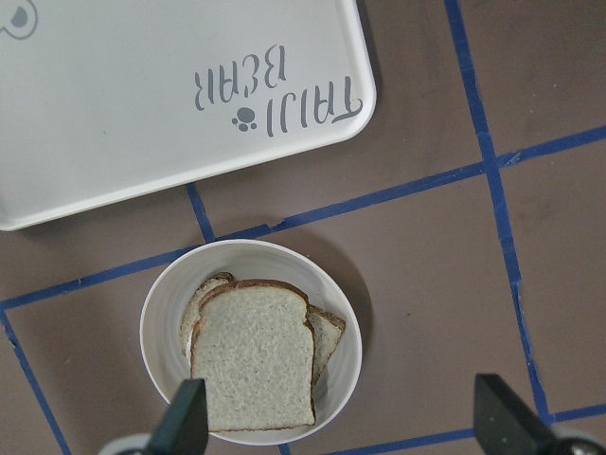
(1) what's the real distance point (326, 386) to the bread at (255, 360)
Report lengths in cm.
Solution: 8.0
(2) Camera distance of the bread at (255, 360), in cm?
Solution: 37.2
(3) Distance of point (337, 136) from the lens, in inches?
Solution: 14.0
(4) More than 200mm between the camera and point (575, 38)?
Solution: Yes.
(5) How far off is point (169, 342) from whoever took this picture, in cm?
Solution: 41.4
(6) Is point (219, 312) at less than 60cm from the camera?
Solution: Yes.
